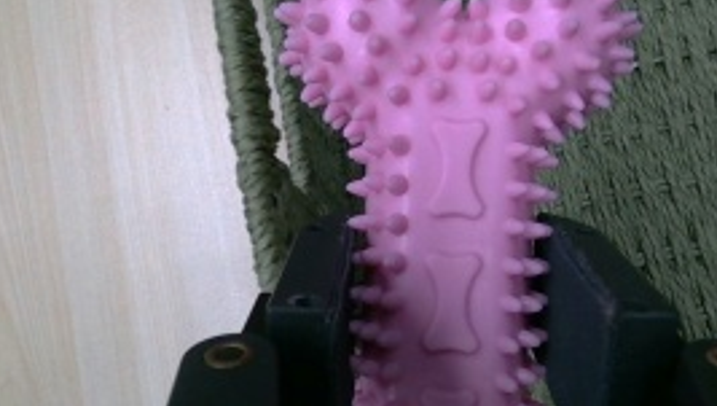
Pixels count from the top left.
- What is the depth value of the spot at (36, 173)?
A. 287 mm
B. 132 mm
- A
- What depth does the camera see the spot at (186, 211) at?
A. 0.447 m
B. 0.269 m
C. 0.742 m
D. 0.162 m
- B
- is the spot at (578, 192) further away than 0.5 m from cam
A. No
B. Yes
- A
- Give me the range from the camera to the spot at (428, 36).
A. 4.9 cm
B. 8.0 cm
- B
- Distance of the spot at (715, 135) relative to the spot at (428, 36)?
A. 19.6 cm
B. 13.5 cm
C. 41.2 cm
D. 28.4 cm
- A
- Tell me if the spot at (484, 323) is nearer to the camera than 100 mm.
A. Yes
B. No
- A
